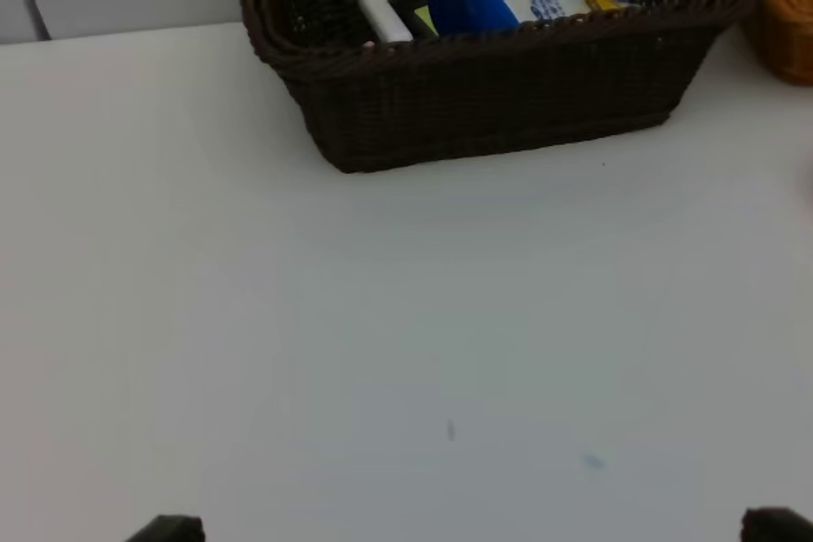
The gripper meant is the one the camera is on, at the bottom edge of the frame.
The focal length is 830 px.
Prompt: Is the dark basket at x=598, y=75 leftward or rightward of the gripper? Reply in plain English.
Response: To grasp the dark basket at x=598, y=75, the jaws have to slide right.

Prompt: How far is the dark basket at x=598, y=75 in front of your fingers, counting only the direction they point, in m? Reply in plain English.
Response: The forward distance from the fingertips along the gripper's axis to the dark basket at x=598, y=75 is 0.431 m.

